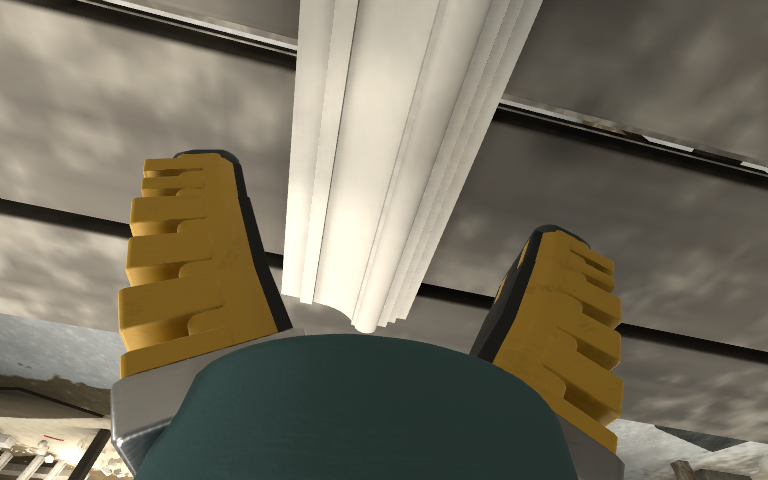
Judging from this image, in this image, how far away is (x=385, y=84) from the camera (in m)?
0.123

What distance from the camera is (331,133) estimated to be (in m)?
0.136

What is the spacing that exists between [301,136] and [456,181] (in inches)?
2.57

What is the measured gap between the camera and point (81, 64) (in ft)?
0.441

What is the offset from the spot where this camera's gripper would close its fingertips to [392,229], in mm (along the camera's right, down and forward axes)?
(3, -3, 30)

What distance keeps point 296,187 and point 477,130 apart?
79mm

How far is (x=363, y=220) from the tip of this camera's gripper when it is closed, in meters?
0.043

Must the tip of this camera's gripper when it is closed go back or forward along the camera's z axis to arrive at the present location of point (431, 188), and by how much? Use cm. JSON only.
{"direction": "forward", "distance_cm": 2.3}

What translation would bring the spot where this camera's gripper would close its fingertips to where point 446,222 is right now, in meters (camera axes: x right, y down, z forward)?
(0.028, -0.006, 0.043)

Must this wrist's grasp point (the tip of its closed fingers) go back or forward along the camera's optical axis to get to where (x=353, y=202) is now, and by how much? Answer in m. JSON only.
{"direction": "forward", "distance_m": 0.038}

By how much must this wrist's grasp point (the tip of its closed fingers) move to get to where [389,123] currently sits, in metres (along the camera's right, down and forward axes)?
(0.002, -0.041, 0.012)

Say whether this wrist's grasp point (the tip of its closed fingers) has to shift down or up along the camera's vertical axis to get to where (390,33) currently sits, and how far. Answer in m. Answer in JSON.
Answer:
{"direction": "up", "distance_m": 0.065}

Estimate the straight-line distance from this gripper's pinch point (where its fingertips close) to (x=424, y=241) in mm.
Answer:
50

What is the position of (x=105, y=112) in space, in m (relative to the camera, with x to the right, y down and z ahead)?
(-0.114, -0.052, 0.146)

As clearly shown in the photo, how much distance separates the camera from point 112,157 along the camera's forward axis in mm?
159

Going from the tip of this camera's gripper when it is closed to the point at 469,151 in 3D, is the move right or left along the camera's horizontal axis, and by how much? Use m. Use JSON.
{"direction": "right", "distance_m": 0.033}

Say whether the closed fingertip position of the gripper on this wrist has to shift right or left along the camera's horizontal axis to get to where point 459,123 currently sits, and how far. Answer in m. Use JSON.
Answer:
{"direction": "right", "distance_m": 0.026}

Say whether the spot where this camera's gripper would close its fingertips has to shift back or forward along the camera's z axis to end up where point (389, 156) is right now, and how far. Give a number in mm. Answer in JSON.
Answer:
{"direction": "forward", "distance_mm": 18}

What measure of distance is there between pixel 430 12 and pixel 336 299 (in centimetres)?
14.1

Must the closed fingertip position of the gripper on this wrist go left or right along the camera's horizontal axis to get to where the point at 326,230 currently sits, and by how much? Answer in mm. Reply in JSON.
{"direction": "left", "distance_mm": 27}
